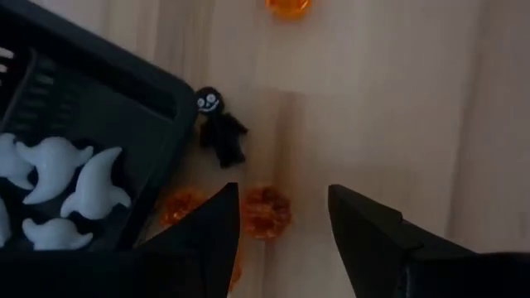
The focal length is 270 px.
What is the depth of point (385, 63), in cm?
11.8
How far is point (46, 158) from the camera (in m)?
0.111
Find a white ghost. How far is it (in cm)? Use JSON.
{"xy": [55, 157], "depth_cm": 11.2}
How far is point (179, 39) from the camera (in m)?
0.122
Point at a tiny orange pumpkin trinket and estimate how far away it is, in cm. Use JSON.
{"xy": [267, 218], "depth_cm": 11.9}
